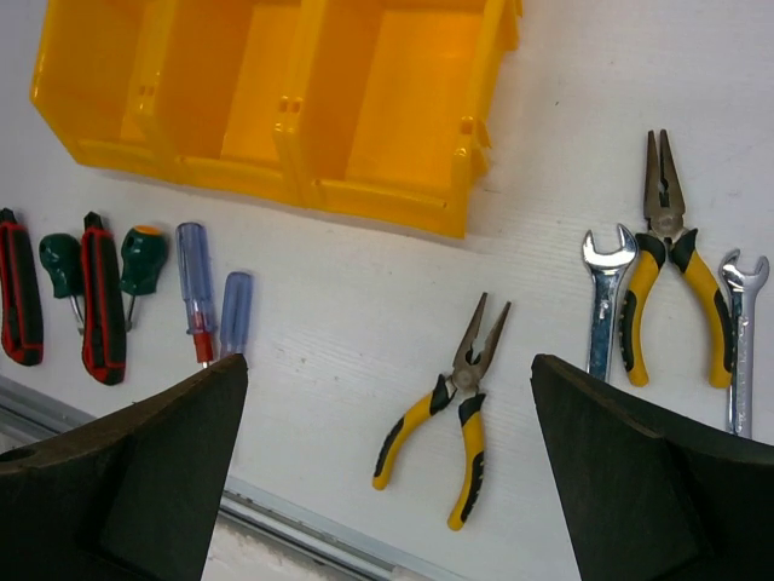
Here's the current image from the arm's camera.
Q: Forward gap along the gripper's pointing direction between gripper tips and the yellow tray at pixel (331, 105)? Use a full sentence.
A: The fingertips would come level with the yellow tray after a forward move of 23.0 centimetres.
Q: Is the yellow-handled pliers at pixel (472, 368) on the left or right of the gripper as seen in the photo? Use a full sentence.
A: In this image, the yellow-handled pliers at pixel (472, 368) sit on the gripper's right.
Q: Ignoring left-right and up-down, how far ahead of the fingers along the gripper's axis is the silver wrench at pixel (743, 285)? Use a full sentence.
A: The forward distance from the fingertips along the gripper's pointing direction to the silver wrench at pixel (743, 285) is 11.0 centimetres.
Q: Tell me the sideways offset of the silver wrench at pixel (743, 285) relative to the end effector. Use a full sentence.
A: The lateral shift required before the jaws line up with the silver wrench at pixel (743, 285) is 21.4 centimetres right.
Q: Say the depth of the yellow-handled pliers at pixel (472, 368). Use a full sentence.
A: The yellow-handled pliers at pixel (472, 368) lie at roughly 32.6 centimetres from the camera.
